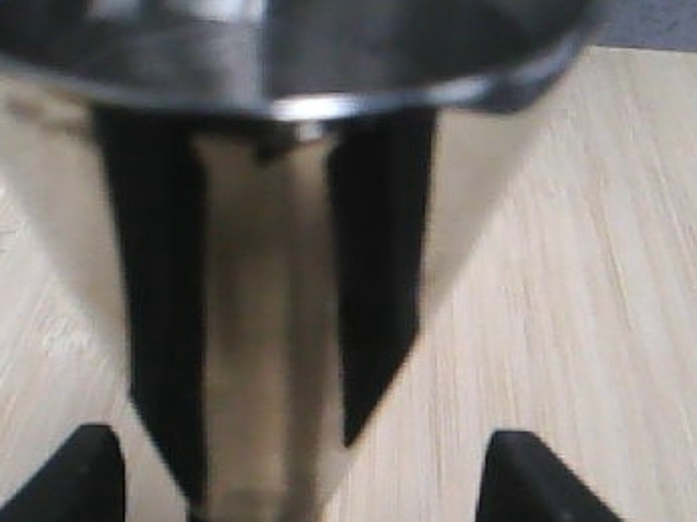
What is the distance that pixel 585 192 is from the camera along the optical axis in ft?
0.815

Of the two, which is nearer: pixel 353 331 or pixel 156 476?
pixel 353 331

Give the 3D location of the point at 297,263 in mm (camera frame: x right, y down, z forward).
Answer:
(-3, 0, 64)

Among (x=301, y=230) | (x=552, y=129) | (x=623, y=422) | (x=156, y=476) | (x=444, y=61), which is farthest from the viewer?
(x=552, y=129)

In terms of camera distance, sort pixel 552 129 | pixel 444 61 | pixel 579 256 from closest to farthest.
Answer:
1. pixel 444 61
2. pixel 579 256
3. pixel 552 129

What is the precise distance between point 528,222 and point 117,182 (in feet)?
0.612

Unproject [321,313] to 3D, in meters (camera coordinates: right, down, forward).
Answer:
(-0.002, 0.004, 0.070)

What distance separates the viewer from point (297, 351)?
73 mm

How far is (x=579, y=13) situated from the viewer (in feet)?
0.248

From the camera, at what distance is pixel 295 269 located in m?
0.065

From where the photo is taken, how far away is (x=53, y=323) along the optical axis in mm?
198

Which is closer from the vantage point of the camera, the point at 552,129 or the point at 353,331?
the point at 353,331

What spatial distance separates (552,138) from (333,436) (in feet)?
0.641

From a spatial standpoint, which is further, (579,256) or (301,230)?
(579,256)

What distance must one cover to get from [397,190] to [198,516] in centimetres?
5.4

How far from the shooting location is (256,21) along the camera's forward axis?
88 millimetres

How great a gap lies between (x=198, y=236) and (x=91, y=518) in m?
0.037

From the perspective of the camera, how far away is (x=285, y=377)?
0.076m

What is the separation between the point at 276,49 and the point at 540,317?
135 millimetres

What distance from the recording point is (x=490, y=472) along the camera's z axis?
102 millimetres

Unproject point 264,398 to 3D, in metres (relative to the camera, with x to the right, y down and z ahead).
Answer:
(-0.007, 0.011, 0.078)

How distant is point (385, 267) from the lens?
0.068 meters
